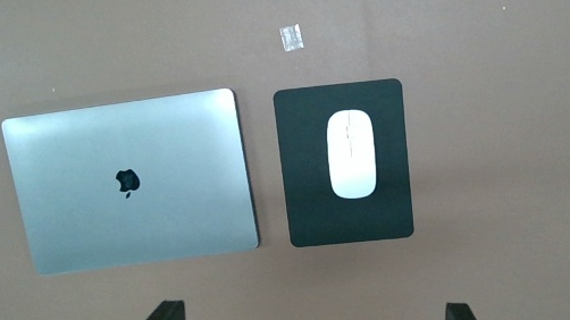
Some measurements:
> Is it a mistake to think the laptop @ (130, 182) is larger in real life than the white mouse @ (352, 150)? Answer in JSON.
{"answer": "no"}
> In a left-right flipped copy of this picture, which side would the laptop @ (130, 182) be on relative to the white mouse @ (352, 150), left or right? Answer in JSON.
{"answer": "right"}
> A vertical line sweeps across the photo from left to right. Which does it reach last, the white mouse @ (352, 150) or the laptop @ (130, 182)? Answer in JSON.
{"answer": "the white mouse"}
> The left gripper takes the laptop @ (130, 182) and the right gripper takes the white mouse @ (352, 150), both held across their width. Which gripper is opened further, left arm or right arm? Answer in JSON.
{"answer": "left arm"}
